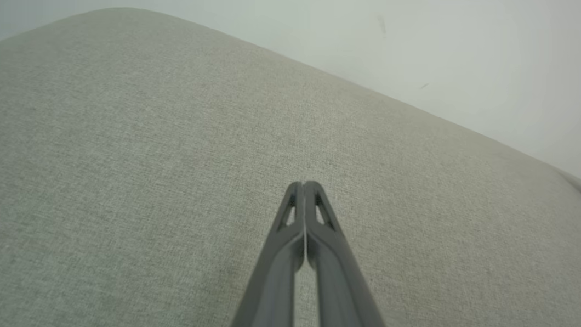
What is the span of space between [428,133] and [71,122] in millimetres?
375

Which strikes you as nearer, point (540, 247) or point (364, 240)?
point (364, 240)

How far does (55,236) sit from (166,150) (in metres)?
0.080

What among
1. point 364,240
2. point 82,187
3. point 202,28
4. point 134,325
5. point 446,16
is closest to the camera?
point 134,325

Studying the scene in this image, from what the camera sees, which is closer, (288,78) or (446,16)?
(288,78)

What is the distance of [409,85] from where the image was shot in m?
0.616

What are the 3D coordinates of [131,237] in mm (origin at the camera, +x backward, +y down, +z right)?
(-151, 41, -88)

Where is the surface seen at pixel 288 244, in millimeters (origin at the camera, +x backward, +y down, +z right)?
(-74, 22, -1)

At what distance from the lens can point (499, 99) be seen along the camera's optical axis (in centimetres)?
61.7

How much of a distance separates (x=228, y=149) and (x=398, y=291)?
15.7cm

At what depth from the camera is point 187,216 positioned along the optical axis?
6.64 inches

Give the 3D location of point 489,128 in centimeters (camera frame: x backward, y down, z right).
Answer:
(-66.7, -9.1, 51.3)

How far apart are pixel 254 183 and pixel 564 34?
750 millimetres

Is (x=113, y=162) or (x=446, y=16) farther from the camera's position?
(x=446, y=16)

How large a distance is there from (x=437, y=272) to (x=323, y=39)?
512 mm

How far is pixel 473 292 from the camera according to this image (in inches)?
7.85

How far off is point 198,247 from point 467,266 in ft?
0.672

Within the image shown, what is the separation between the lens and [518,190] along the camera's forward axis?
1.043 feet

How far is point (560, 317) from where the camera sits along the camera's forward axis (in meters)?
0.205

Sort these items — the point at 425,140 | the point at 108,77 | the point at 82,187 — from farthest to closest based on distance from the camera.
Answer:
the point at 425,140 → the point at 108,77 → the point at 82,187

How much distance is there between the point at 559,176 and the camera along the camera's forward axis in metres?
0.415

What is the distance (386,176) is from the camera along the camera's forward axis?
251mm

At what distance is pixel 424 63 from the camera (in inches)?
22.87
